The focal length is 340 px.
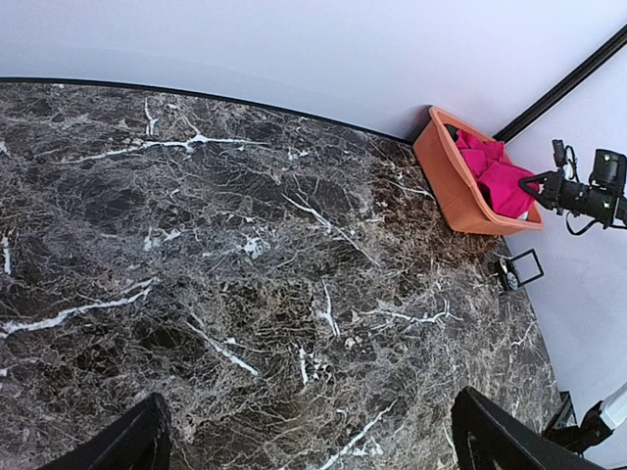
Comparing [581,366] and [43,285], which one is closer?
[43,285]

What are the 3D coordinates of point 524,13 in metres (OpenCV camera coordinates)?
(0.413, -0.420, 0.439)

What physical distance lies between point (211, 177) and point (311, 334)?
0.713ft

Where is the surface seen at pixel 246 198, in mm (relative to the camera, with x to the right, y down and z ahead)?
(-72, -47, 405)

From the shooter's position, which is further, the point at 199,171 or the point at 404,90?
the point at 404,90

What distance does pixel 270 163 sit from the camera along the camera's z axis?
45.5 cm

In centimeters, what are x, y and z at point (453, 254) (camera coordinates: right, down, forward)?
(27.8, 3.3, 59.0)

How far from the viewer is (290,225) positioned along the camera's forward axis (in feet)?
1.377

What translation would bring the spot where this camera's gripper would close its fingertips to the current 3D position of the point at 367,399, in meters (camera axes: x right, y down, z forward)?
(0.070, 0.135, 0.262)

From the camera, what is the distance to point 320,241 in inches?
17.09

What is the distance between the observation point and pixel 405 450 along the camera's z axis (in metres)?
0.341

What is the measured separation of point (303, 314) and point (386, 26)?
444 millimetres

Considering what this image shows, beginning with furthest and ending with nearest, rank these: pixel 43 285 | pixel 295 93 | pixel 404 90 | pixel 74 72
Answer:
1. pixel 404 90
2. pixel 295 93
3. pixel 74 72
4. pixel 43 285

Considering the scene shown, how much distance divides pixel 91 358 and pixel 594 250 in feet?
3.235

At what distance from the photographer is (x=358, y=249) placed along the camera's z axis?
0.463 m

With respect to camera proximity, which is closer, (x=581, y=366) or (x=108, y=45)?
(x=108, y=45)

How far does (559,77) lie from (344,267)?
2.580ft

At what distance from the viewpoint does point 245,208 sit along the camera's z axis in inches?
15.64

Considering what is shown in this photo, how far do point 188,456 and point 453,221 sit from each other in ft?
1.899

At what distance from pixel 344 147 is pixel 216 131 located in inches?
9.14

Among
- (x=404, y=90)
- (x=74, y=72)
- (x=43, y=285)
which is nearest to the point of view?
(x=43, y=285)

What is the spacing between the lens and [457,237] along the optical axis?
2.059 ft

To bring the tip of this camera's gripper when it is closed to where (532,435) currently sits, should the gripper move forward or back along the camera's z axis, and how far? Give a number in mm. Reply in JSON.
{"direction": "back", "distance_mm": 35}

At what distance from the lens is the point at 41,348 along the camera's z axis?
0.701 ft

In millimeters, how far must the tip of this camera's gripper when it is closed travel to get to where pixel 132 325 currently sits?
238

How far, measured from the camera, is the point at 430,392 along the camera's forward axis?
1.330ft

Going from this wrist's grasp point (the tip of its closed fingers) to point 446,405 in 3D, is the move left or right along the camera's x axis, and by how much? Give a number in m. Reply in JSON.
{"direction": "right", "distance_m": 0.198}
